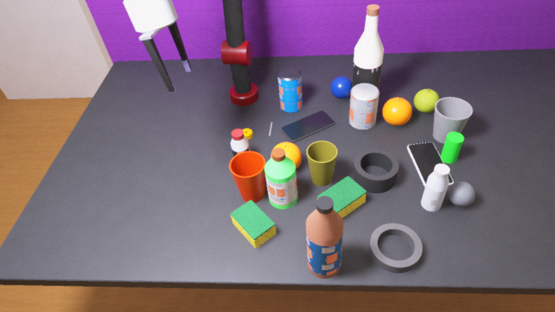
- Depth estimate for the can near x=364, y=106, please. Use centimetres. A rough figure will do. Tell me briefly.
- Around 105 cm.
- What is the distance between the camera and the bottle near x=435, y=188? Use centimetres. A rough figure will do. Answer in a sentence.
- That's 85 cm.
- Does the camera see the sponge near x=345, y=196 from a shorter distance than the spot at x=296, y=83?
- yes
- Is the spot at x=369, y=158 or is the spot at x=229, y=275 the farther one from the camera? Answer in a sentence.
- My answer is the spot at x=369, y=158.
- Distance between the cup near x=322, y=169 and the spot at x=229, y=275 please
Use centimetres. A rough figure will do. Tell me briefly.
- Around 31 cm, point to point.
